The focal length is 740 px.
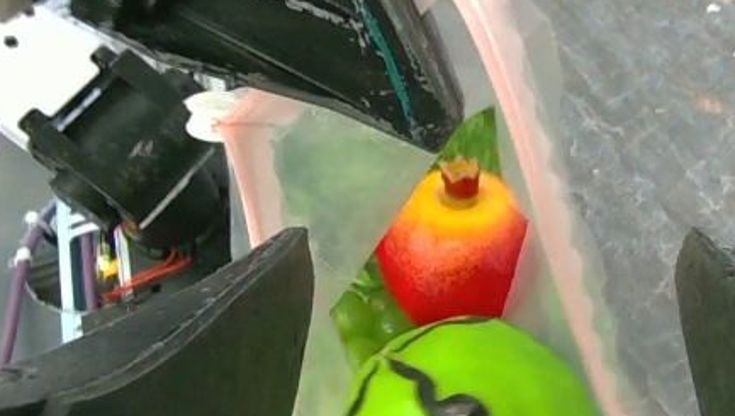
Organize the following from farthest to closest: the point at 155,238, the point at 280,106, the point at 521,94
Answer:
the point at 155,238, the point at 280,106, the point at 521,94

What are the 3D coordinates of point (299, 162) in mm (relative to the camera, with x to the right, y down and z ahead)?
(-18, -13, 212)

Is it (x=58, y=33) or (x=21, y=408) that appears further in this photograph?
(x=58, y=33)

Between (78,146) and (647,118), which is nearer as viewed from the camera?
(78,146)

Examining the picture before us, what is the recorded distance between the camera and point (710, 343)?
4.61 inches

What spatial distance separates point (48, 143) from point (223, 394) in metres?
0.312

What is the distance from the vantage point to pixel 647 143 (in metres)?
0.498

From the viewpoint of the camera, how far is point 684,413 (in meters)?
0.416

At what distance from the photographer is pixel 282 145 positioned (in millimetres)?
209

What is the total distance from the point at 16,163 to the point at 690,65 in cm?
49.7

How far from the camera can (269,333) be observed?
4.93 inches

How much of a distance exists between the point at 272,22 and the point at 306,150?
0.161 feet

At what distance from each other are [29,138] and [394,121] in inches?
10.55

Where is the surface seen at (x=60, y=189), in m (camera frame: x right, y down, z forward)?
(-0.153, -0.011, 0.405)

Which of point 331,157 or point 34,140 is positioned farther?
point 34,140

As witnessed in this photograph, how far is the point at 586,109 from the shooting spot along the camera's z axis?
1.701ft

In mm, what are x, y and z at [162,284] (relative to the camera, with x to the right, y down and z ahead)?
(-127, 47, 501)

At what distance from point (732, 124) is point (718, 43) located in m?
0.076

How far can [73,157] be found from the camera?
38.9cm

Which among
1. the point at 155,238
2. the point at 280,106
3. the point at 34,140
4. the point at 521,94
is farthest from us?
the point at 155,238

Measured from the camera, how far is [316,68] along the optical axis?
17.3 centimetres

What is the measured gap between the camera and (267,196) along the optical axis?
214 mm

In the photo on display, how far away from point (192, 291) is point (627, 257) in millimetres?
401
